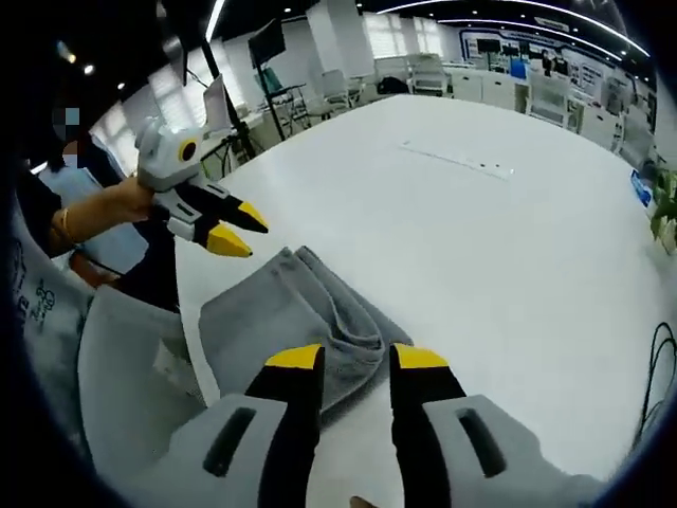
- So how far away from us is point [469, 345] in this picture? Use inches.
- Approx. 7.0 inches
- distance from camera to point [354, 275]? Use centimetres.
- Approx. 27.0 centimetres
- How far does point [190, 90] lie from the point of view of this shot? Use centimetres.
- Approx. 271.3 centimetres
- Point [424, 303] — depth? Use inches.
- Approx. 8.8 inches
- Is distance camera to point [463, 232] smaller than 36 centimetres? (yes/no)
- Yes
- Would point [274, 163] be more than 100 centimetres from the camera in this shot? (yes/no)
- No
